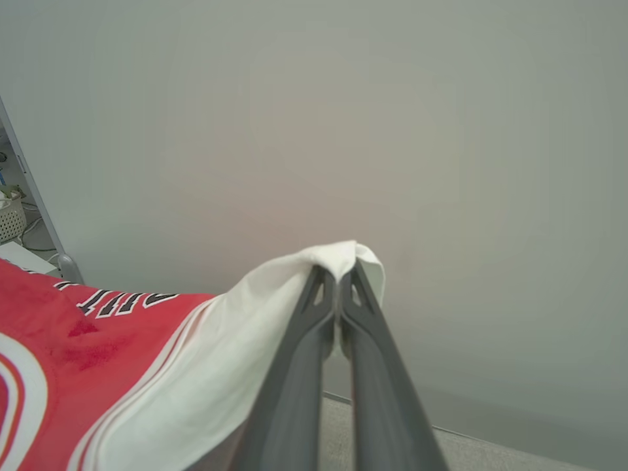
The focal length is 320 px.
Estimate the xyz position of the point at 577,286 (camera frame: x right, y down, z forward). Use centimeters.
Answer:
(29.8, 5.8, 34.5)

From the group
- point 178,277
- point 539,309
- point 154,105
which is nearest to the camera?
point 539,309

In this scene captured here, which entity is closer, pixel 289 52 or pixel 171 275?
pixel 289 52

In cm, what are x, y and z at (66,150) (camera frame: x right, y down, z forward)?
(-39.1, -13.4, 50.8)

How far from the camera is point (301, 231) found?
1.416 feet

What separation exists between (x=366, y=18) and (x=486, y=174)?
19.2 cm

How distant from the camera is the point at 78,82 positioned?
43.6 cm

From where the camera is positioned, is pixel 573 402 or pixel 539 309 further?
pixel 573 402

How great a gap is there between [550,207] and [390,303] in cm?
22.1

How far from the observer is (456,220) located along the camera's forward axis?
1.166ft

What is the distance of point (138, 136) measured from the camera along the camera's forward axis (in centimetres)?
44.5

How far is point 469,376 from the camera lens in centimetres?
45.4

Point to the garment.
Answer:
(39, 339)

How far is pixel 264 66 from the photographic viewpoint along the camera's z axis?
344 mm

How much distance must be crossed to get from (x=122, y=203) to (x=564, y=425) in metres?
0.751

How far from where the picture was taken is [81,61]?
1.373 feet

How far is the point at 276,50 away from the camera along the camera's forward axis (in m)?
0.332

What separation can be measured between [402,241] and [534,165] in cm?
15.7
